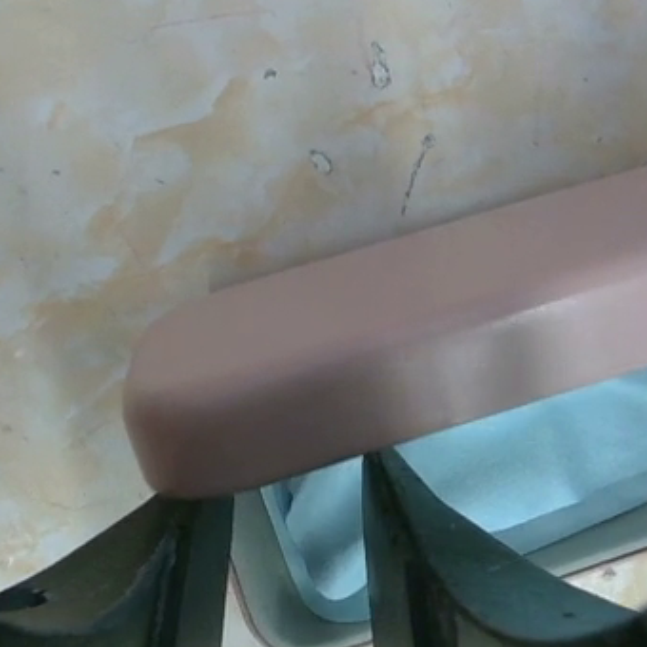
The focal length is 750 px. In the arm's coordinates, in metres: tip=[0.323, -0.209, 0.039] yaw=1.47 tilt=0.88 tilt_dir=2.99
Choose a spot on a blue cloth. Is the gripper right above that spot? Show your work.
Blue cloth: at (588, 450)
Where the gripper would land: (293, 448)
Gap right in the image ≈ 0.068 m
Gap up in the image ≈ -0.001 m
Image right, in the arm's axes = (cos(yaw), sin(yaw)) = (cos(1.47), sin(1.47)) = (0.101, 0.995)
Image up, in the arm's axes = (-sin(yaw), cos(yaw)) = (-0.995, 0.101)
Move = gap right * image right + gap up * image up = 0.068 * (0.101, 0.995) + (-0.001) * (-0.995, 0.101) = (0.008, 0.068) m
Target = tip + move = (0.323, -0.209) + (0.008, 0.068) = (0.331, -0.141) m
Length of the move = sqrt(0.008^2 + 0.068^2) = 0.068 m
Lined up (within 0.02 m)? 0.068 >= 0.02, so no
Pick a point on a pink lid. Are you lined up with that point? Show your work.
Pink lid: at (493, 314)
Where the gripper would land: (293, 448)
Gap right in the image ≈ 0.021 m
Gap up in the image ≈ 0.024 m
Image right, in the arm's axes = (cos(yaw), sin(yaw)) = (cos(1.47), sin(1.47)) = (0.101, 0.995)
Image up, in the arm's axes = (-sin(yaw), cos(yaw)) = (-0.995, 0.101)
Move = gap right * image right + gap up * image up = 0.021 * (0.101, 0.995) + 0.024 * (-0.995, 0.101) = (-0.022, 0.023) m
Target = tip + move = (0.323, -0.209) + (-0.022, 0.023) = (0.301, -0.186) m
Length of the move = sqrt((-0.022)^2 + 0.023^2) = 0.032 m
Lined up (within 0.02 m)? 0.032 >= 0.02, so no
